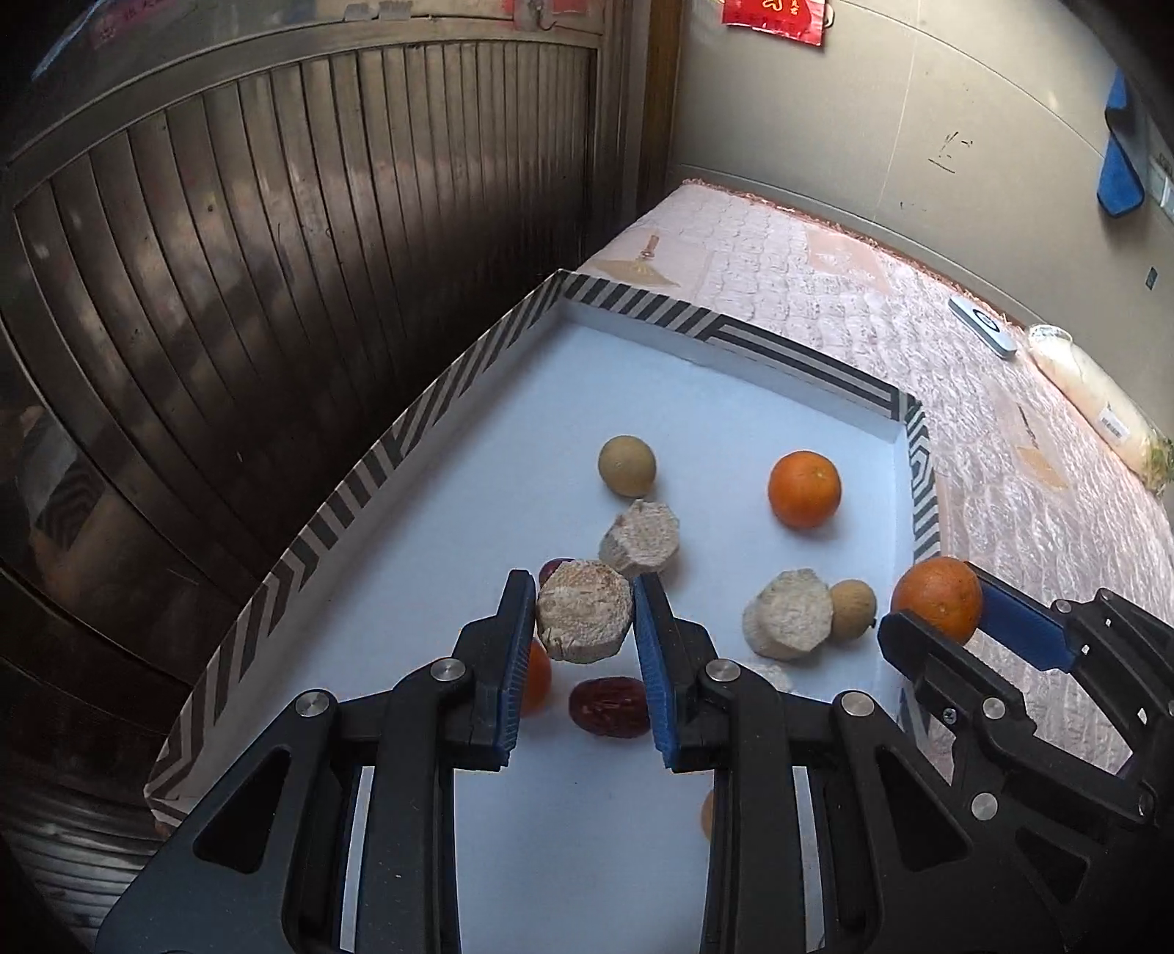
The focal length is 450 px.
### If objects are stored in an array ordered by image column, with index 0 at the left, which gets index 0: the rough beige round fruit at x=625, y=459 or the small orange fruit at x=805, y=481? Answer in JSON.
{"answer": "the rough beige round fruit"}

### To crop this photo so the small orange fruit at x=805, y=481 is cut out but the rough beige round fruit at x=625, y=459 stays in, which side should be trimmed: right or left? Answer in JSON.
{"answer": "right"}

